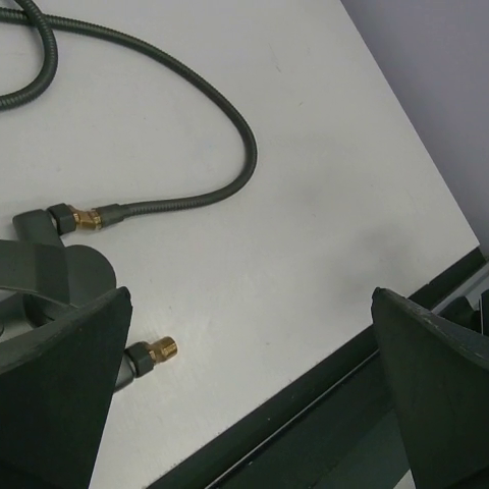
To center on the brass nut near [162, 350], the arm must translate left.
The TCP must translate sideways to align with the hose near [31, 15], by 23cm left.
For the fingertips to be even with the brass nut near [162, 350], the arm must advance 8cm.
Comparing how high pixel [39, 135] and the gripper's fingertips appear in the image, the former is higher.
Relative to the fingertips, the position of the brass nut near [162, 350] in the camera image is lower.
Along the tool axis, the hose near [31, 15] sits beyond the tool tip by 37cm.
